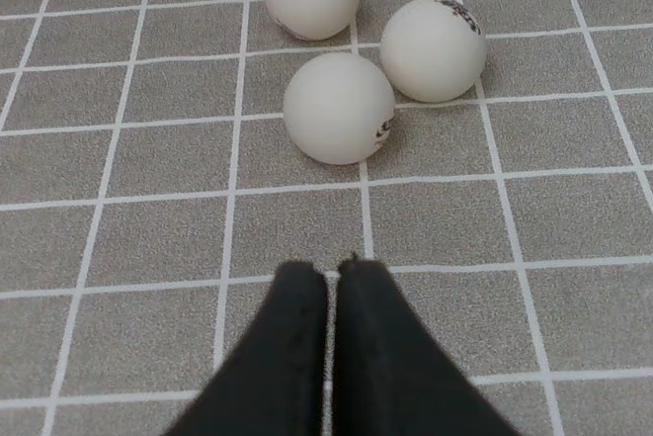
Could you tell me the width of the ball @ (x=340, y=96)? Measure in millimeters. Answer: The ball @ (x=340, y=96): about 39 millimeters.
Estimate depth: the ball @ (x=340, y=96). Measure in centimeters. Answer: Close to 29.9 centimeters.
